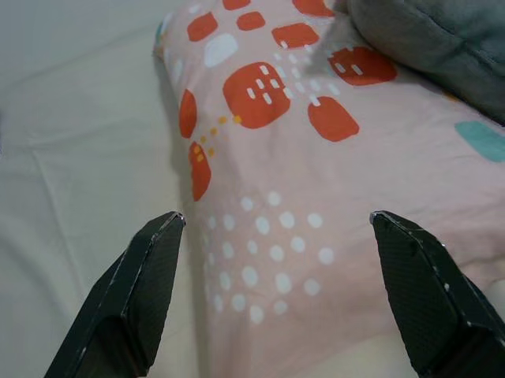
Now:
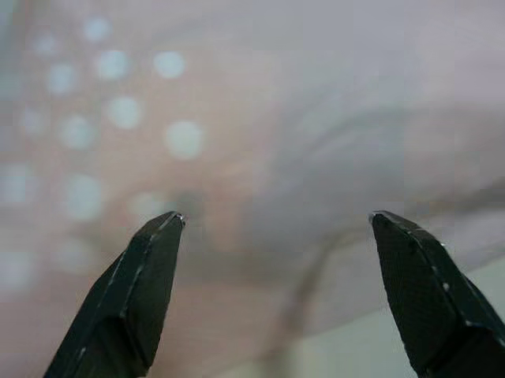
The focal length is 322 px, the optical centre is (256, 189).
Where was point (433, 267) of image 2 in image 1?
on the gripper
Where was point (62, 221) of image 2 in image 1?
[273, 296]
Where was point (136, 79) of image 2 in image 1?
[299, 230]
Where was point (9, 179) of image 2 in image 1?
[244, 276]
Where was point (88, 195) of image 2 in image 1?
[284, 285]
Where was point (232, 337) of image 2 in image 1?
[337, 341]
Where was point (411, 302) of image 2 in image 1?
on the gripper
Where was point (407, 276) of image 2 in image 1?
on the gripper
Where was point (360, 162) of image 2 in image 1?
hidden
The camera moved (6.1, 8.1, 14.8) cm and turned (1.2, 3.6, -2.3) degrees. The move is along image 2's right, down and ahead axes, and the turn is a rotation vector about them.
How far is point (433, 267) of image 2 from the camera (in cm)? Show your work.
Match in image 1: it moves with the camera, so can't triangulate
Depth by eye ≈ 7.4 cm
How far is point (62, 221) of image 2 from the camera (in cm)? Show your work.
Match in image 1: (273, 296)
Lens distortion: small
Corrected for the turn = (273, 296) rotated by (-1.2, -3.6, 2.3) degrees = (248, 304)
Parallax in x = 248 - 62 = 186 px
Pixels from centre = 248 - 256 = -8 px
Depth = (focal length × move right - pixels from centre × move ahead) / parallax = (322 × 6.1 - (-8) × 14.8) / 186 = (1964.2 - (-118.4)) / 186 = 2082.6 / 186 = 11.2 cm
